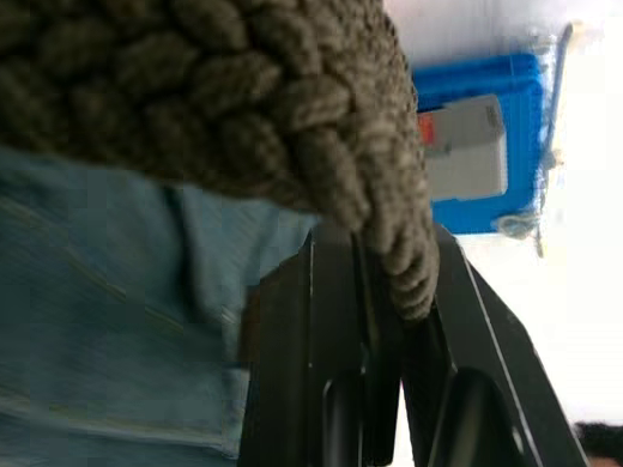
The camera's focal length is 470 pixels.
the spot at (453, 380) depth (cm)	5.7
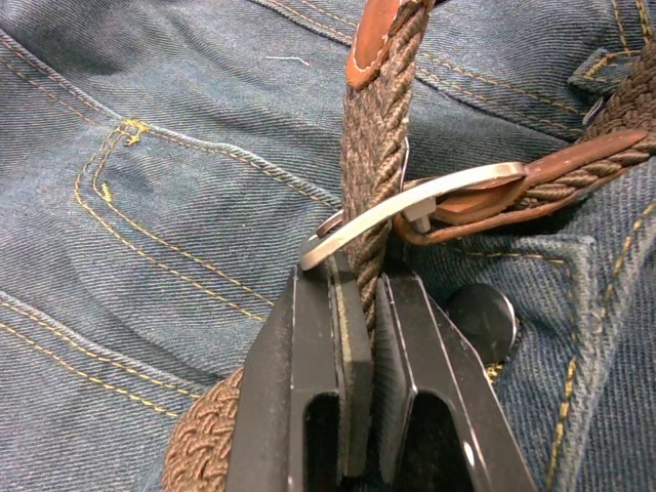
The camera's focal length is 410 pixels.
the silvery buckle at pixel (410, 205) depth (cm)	6.8
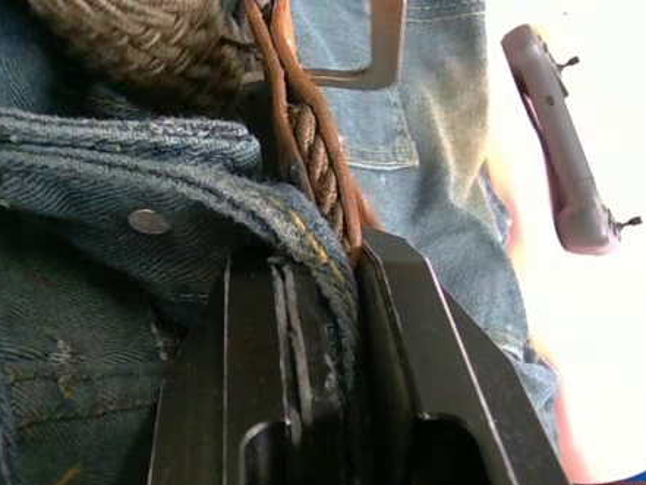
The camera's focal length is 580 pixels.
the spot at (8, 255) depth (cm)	9.0
